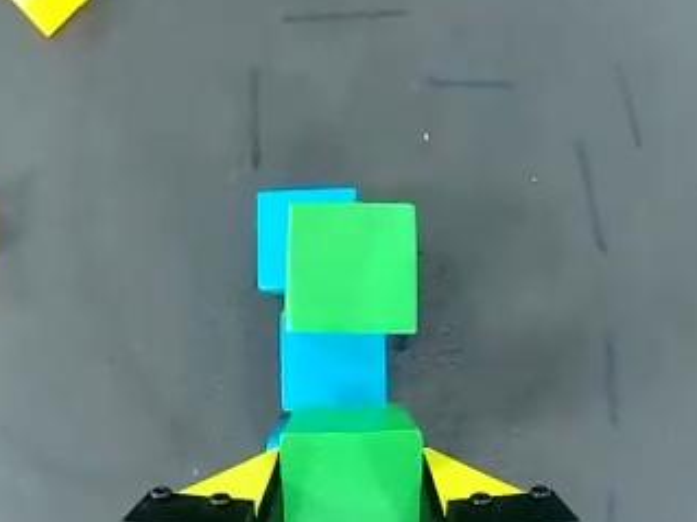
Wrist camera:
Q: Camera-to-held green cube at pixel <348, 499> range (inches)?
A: 3.5 inches
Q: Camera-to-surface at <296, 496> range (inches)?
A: 3.5 inches
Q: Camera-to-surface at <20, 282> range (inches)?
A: 6.3 inches
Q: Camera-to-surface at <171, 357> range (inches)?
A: 6.2 inches
